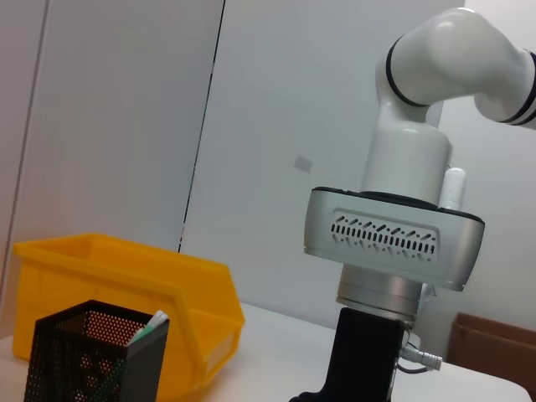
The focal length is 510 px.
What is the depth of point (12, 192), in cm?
53.6
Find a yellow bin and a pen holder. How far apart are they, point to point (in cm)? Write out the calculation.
Yellow bin: at (65, 271), depth ≈ 49.6 cm
Pen holder: at (82, 362), depth ≈ 34.4 cm
Gap across the image ≈ 8.0 cm
Depth gap = 49.6 - 34.4 = 15.2 cm
Distance = √(gap across the image² + depth gap²) = √(8.0² + 15.2²) = 17.2 cm
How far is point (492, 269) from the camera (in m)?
2.658
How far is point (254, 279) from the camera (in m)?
0.899
